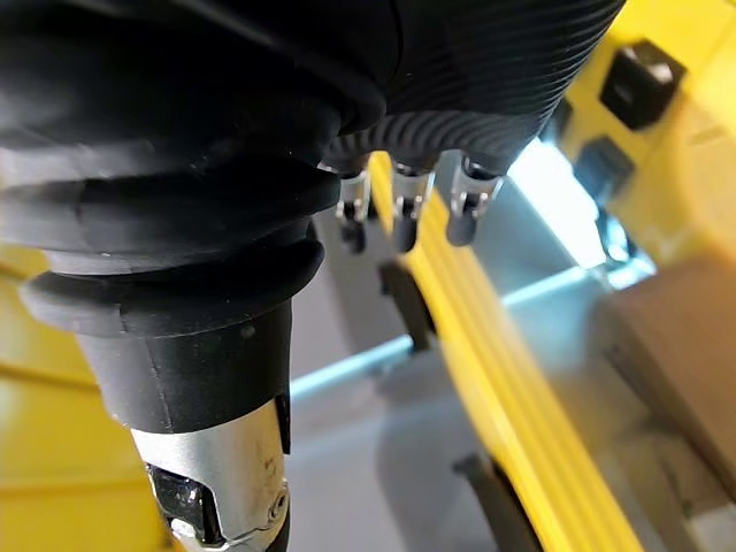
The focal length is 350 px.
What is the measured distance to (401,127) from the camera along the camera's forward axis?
83mm

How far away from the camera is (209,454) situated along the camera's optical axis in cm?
7.7

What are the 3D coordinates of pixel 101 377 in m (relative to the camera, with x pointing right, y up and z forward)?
(-0.049, -0.017, 0.066)

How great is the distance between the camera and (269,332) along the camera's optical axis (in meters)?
0.069

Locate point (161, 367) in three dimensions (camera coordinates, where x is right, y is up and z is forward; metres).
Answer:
(-0.036, -0.014, 0.063)

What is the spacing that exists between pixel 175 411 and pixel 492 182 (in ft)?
0.467

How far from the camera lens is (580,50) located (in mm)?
68

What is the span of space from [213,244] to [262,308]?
15 mm

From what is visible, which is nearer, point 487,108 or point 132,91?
point 132,91

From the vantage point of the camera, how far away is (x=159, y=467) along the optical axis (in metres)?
0.078

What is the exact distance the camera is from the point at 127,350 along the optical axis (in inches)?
2.37

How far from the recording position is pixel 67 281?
0.055m

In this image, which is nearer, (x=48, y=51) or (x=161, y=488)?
(x=48, y=51)

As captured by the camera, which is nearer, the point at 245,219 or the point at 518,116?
the point at 245,219

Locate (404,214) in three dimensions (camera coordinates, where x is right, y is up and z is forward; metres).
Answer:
(0.024, 0.040, 0.183)

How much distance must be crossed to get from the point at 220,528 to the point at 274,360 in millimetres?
52

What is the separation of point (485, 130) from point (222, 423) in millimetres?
92

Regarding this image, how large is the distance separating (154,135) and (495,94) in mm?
68

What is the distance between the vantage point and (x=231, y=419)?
7.5 cm

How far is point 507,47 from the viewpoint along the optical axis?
64 mm

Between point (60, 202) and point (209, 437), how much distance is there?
0.053 meters
